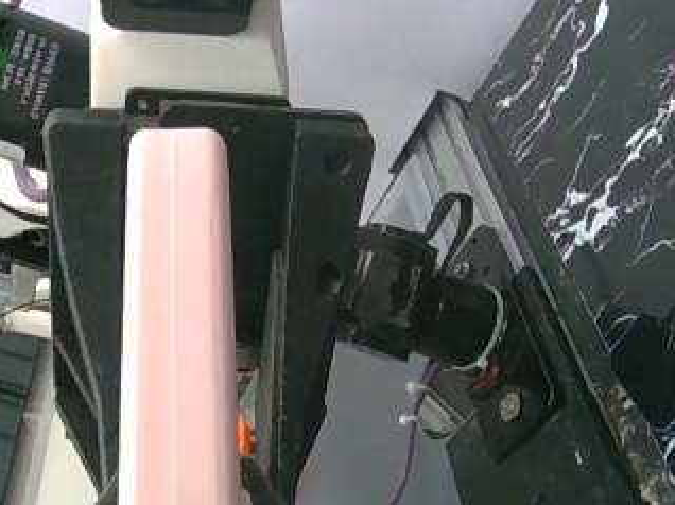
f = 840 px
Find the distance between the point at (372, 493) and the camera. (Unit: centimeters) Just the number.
70.6

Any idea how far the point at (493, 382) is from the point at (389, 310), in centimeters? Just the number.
10.1

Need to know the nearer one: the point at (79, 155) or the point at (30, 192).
point at (79, 155)

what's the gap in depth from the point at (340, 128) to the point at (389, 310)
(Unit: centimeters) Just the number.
31.7

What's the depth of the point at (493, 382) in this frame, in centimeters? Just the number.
59.9

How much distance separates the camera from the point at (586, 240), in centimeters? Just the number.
57.3

